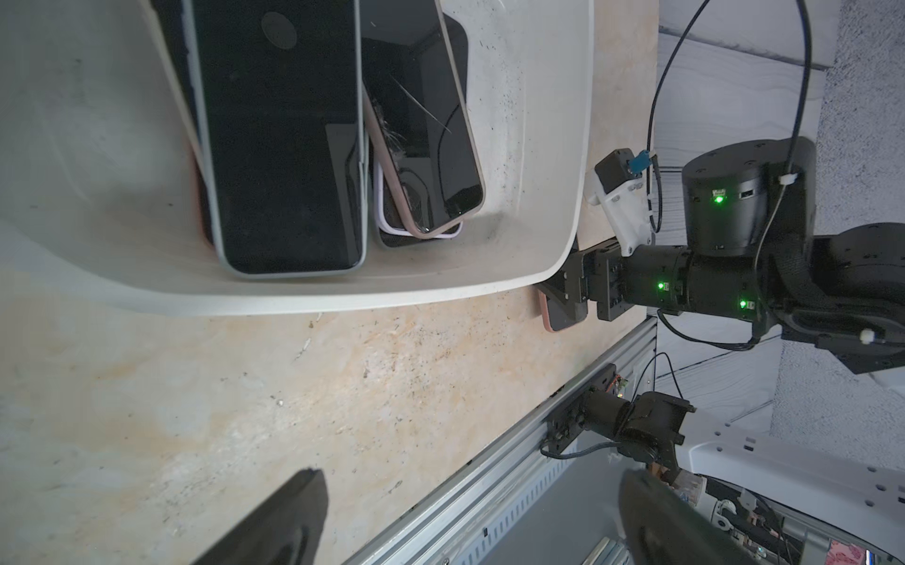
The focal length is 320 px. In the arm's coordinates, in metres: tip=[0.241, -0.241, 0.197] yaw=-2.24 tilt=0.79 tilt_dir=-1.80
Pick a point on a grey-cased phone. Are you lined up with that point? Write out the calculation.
Grey-cased phone: pixel (284, 136)
Going straight down, the gripper lands at: (295, 340)
Error right in the picture ≈ -0.009 m
Error up in the picture ≈ 0.116 m
Picture right, in the arm's axes = (cos(yaw), sin(yaw)) = (cos(-2.24), sin(-2.24)) = (-0.620, -0.784)
Picture up, in the arm's axes = (-sin(yaw), cos(yaw)) = (0.784, -0.620)
Move = error right · picture right + error up · picture up = -0.009 · (-0.620, -0.784) + 0.116 · (0.784, -0.620) = (0.097, -0.065) m
Goal = tip + move = (0.241, -0.241) + (0.097, -0.065) = (0.338, -0.306) m
Distance to move = √(0.097² + (-0.065)²) = 0.117 m
Lined up (within 0.02 m)? 0.117 ≥ 0.02, so no
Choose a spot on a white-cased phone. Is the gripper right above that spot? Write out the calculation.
White-cased phone: pixel (386, 208)
Going straight down, the gripper lands at: (295, 340)
Error right in the picture ≈ 0.056 m
Error up in the picture ≈ 0.085 m
Picture right, in the arm's axes = (cos(yaw), sin(yaw)) = (cos(-2.24), sin(-2.24)) = (-0.620, -0.784)
Picture up, in the arm's axes = (-sin(yaw), cos(yaw)) = (0.784, -0.620)
Move = error right · picture right + error up · picture up = 0.056 · (-0.620, -0.784) + 0.085 · (0.784, -0.620) = (0.032, -0.097) m
Goal = tip + move = (0.241, -0.241) + (0.032, -0.097) = (0.273, -0.338) m
Distance to move = √(0.032² + (-0.097)²) = 0.102 m
Lined up (within 0.02 m)? 0.102 ≥ 0.02, so no
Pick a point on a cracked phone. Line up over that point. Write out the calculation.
Cracked phone: pixel (421, 122)
Going straight down, the gripper lands at: (295, 340)
Error right in the picture ≈ 0.078 m
Error up in the picture ≈ 0.140 m
Picture right, in the arm's axes = (cos(yaw), sin(yaw)) = (cos(-2.24), sin(-2.24)) = (-0.620, -0.784)
Picture up, in the arm's axes = (-sin(yaw), cos(yaw)) = (0.784, -0.620)
Move = error right · picture right + error up · picture up = 0.078 · (-0.620, -0.784) + 0.140 · (0.784, -0.620) = (0.061, -0.148) m
Goal = tip + move = (0.241, -0.241) + (0.061, -0.148) = (0.302, -0.389) m
Distance to move = √(0.061² + (-0.148)²) = 0.160 m
Lined up already (within 0.02 m)? 0.160 ≥ 0.02, so no
